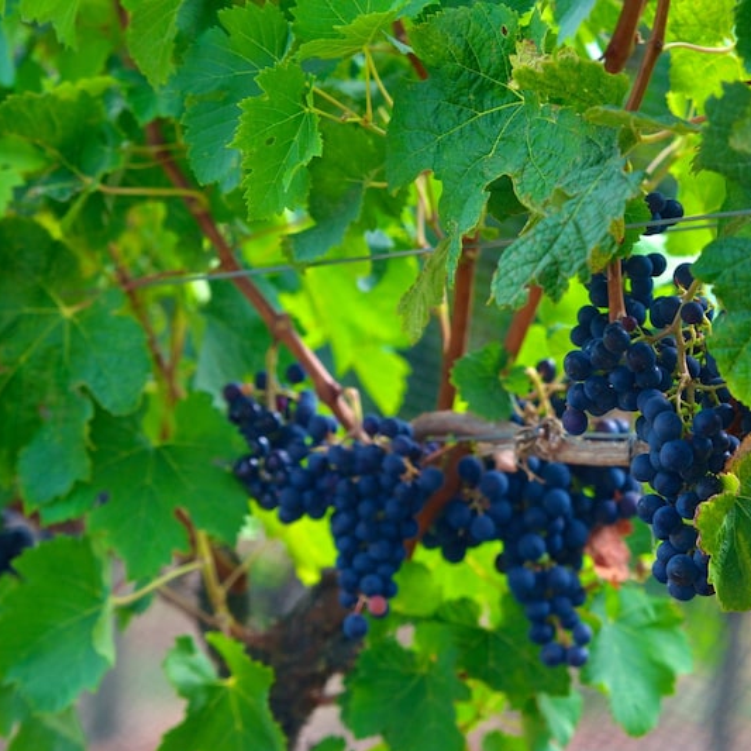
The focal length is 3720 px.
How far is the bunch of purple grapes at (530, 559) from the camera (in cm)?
264.1
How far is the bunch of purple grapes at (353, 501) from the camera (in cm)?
265.1
